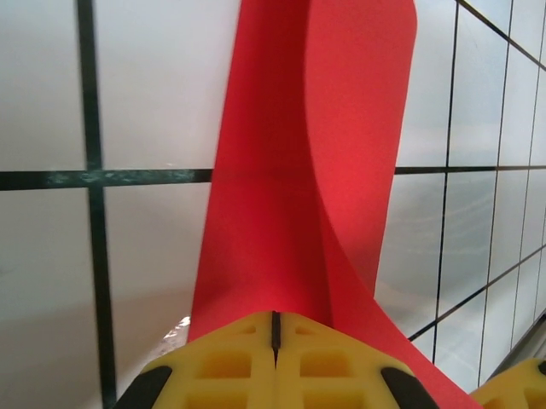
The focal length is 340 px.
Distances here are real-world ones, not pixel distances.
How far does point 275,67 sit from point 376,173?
0.238 feet

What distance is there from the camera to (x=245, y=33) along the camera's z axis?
10.3 cm

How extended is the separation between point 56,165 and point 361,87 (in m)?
0.117

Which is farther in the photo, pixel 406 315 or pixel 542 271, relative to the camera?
pixel 542 271

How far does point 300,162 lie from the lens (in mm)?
122

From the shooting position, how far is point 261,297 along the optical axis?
0.374 ft

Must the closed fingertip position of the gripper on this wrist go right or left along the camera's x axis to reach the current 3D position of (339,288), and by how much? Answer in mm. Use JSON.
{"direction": "right", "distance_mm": 28}

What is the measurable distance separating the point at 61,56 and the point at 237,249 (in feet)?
0.221

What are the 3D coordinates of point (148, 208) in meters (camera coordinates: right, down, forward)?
(-0.033, 0.000, 0.089)

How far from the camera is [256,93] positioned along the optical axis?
0.107 meters

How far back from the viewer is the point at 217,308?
105 mm

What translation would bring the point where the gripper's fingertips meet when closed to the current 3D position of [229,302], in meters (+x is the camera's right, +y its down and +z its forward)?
(-0.015, -0.004, 0.013)

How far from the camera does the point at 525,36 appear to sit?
28.6cm

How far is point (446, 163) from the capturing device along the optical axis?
20.8 centimetres

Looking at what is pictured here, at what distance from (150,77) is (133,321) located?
0.212ft

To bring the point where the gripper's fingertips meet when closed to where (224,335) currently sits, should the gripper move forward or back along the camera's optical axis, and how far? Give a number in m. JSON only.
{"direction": "back", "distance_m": 0.017}

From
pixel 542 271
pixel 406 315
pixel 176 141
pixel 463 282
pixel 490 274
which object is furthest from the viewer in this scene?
pixel 542 271

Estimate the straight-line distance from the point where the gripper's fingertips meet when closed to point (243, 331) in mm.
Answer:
17

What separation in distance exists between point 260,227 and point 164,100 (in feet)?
0.160

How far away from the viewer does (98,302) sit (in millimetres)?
83

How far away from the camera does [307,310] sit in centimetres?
12.9

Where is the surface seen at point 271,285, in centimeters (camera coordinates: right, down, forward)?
(0.0, 2.7, 11.7)

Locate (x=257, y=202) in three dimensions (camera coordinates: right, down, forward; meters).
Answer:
(-0.005, -0.001, 0.110)

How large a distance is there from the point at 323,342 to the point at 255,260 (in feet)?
0.142

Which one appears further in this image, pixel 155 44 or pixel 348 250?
pixel 348 250

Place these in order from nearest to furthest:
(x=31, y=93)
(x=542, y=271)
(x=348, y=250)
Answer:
(x=31, y=93), (x=348, y=250), (x=542, y=271)

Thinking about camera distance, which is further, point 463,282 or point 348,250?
point 463,282
